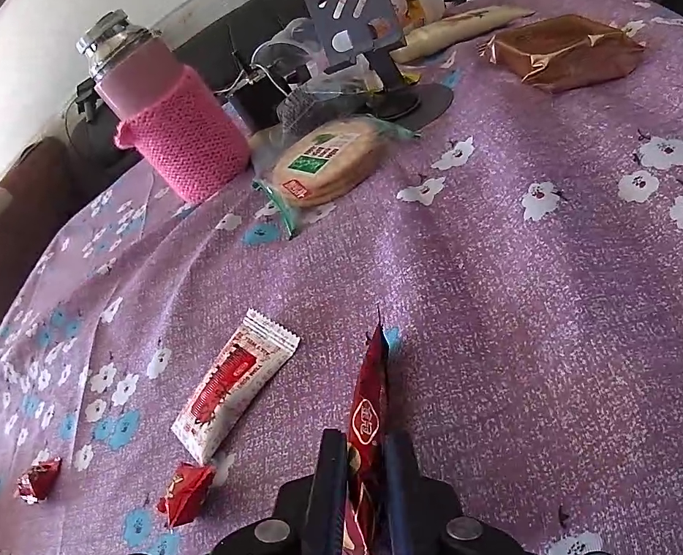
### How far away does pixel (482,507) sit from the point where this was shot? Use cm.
About 11.4 centimetres

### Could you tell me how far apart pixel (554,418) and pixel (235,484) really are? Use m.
About 0.125 metres

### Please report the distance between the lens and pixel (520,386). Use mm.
About 133 millimetres

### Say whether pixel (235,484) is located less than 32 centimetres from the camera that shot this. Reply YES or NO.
YES

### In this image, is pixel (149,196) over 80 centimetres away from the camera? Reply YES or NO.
NO

